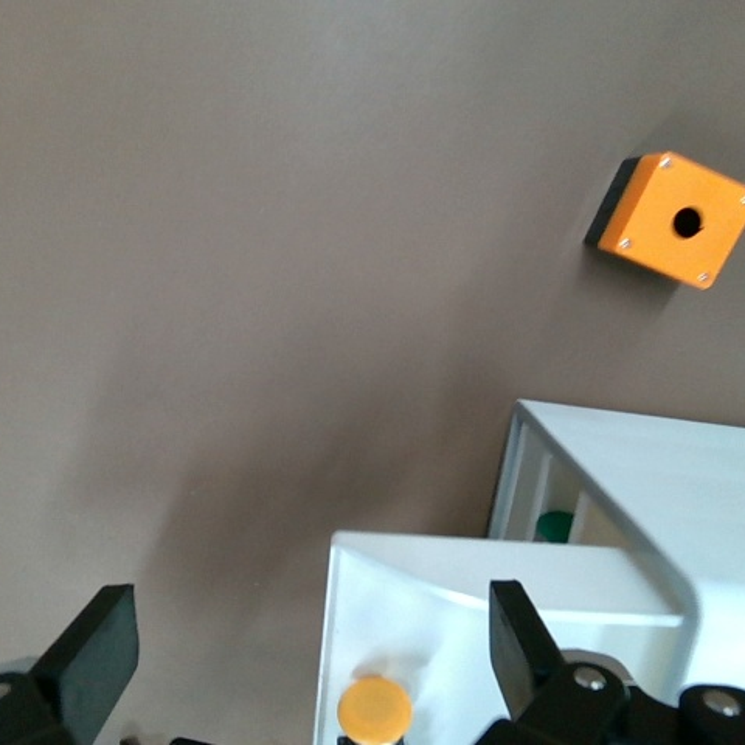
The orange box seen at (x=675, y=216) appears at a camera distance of 42 cm.
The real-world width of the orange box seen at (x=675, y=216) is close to 9 cm.
